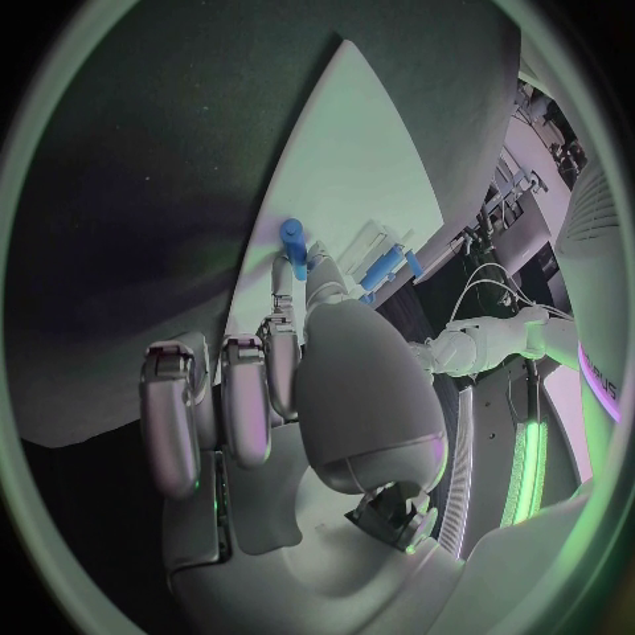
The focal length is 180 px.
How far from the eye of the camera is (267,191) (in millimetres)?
83

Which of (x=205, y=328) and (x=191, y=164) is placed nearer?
(x=191, y=164)

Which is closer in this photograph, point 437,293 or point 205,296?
point 205,296

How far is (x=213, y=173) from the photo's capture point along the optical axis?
0.060 m

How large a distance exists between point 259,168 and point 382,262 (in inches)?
6.39

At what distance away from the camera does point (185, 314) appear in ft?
0.389

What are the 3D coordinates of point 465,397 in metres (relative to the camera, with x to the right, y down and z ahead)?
(2.743, 1.166, 2.392)

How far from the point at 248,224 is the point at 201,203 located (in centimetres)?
3.0

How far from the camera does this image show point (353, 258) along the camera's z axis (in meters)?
0.179

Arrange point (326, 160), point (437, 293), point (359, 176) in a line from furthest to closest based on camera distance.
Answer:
point (437, 293)
point (359, 176)
point (326, 160)

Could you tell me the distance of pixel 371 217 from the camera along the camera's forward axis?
0.499ft

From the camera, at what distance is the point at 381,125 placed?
0.076 m

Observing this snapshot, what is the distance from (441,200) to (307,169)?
9.60 inches

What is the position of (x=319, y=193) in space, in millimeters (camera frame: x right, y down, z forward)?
(4, -61, 101)

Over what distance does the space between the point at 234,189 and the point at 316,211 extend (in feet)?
0.185

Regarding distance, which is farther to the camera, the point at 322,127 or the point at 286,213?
the point at 286,213

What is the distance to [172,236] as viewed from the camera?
0.069m

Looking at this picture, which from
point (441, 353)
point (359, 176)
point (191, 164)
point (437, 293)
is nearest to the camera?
point (191, 164)

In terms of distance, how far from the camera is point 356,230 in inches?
6.25

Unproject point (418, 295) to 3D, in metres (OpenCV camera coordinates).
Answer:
(1.660, -0.268, 2.504)

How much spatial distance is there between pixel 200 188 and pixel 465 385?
3.864 m

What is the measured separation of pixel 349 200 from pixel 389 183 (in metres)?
0.041

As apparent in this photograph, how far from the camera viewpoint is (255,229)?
97mm
